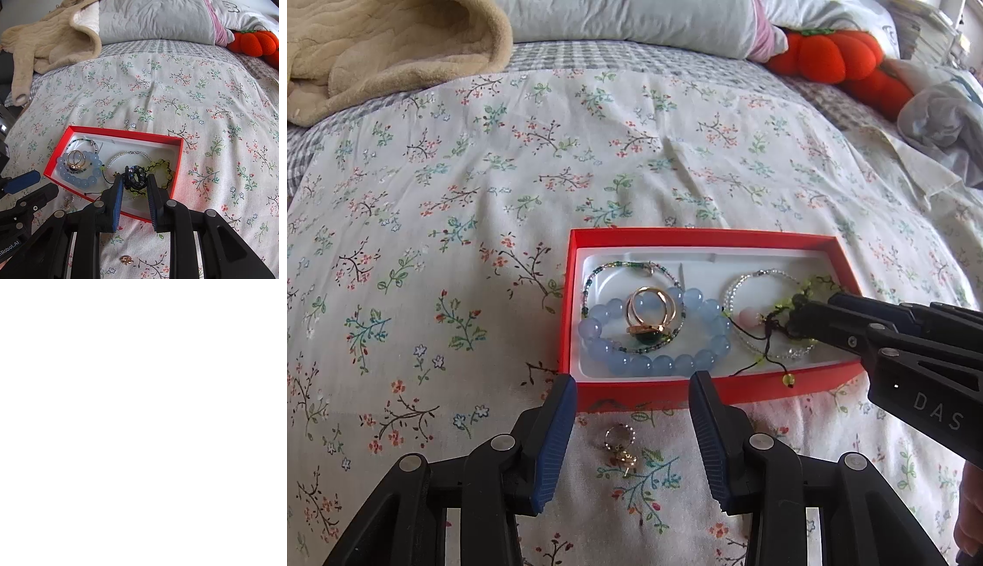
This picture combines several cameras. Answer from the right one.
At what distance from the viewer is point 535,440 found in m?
0.078

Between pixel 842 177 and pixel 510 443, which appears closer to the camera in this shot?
pixel 510 443

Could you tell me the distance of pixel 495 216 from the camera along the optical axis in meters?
0.246

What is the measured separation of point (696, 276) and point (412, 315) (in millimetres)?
200

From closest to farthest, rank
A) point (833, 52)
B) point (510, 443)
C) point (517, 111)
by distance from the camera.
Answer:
point (510, 443), point (517, 111), point (833, 52)

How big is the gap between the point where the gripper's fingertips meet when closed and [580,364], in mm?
36

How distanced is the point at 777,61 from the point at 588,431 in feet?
2.800

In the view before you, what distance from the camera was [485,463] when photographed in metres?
0.067

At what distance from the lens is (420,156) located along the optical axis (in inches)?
12.50

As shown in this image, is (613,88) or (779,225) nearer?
(779,225)

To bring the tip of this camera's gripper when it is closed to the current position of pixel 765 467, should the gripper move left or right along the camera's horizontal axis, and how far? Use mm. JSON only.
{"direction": "right", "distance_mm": 31}

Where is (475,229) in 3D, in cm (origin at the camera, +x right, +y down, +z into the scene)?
(-13.3, -5.2, 23.8)

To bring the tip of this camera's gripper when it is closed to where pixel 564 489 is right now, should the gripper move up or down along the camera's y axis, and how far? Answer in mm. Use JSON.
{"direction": "down", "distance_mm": 73}

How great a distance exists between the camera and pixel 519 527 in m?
0.134

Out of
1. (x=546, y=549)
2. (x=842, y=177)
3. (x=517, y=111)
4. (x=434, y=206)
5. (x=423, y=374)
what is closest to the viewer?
(x=546, y=549)

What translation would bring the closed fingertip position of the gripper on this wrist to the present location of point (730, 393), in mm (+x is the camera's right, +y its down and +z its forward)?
(50, 17, 26)

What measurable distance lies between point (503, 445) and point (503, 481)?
1.2 cm

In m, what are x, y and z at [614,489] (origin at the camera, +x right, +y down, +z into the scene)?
(-0.012, 0.108, 0.154)

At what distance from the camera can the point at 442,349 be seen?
18.2cm

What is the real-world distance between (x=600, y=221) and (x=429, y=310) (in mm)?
151

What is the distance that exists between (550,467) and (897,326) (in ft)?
0.543

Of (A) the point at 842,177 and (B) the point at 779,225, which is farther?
(A) the point at 842,177

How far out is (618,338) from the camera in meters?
0.164

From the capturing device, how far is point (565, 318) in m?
0.153

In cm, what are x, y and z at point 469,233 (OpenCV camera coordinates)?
(-13.7, -5.0, 23.7)

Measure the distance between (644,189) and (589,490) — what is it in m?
0.244

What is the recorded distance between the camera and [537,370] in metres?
0.185
